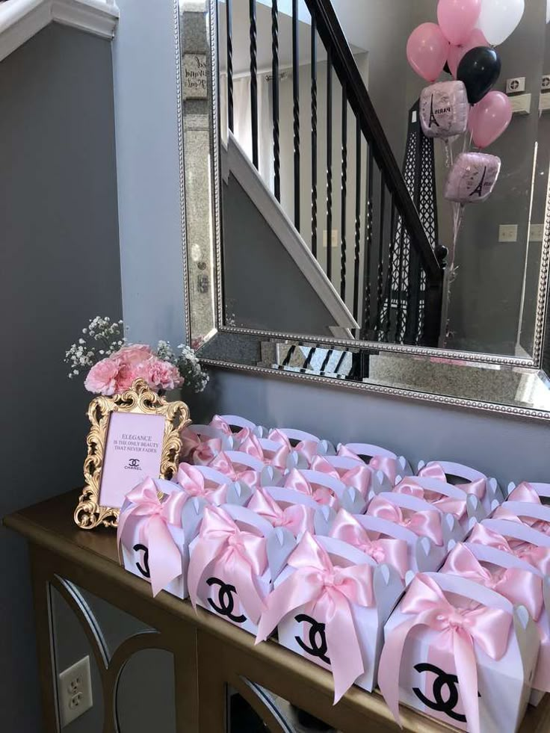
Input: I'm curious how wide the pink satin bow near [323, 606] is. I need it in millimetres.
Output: 116 mm.
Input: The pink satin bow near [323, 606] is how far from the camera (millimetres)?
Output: 789 mm.
